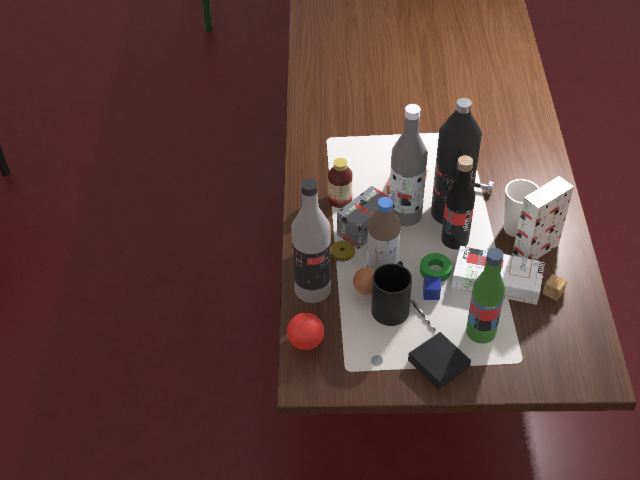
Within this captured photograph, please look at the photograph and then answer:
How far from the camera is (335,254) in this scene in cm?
196.9

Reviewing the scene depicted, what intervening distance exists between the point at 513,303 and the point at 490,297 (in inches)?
7.49

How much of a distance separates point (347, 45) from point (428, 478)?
3.806 feet

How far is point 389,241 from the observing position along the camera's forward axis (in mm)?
1853

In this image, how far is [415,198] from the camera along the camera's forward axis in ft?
6.488

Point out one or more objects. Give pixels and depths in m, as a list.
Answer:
- gear (342,251): 1.974 m

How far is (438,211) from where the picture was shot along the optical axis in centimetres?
202.0

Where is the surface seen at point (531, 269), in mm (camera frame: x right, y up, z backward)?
(435, -61, -1892)

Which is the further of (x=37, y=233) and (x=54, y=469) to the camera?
(x=37, y=233)

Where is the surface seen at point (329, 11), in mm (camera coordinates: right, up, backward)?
(27, 650, -2616)

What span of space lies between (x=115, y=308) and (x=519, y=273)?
1.286m

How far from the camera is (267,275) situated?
9.037ft

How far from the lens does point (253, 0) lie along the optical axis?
3.766 m

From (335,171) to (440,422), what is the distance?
78.6 cm

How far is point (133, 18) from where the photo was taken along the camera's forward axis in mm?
3691

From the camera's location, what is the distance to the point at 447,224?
6.387 feet

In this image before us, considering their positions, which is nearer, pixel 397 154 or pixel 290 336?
pixel 290 336

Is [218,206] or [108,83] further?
[108,83]
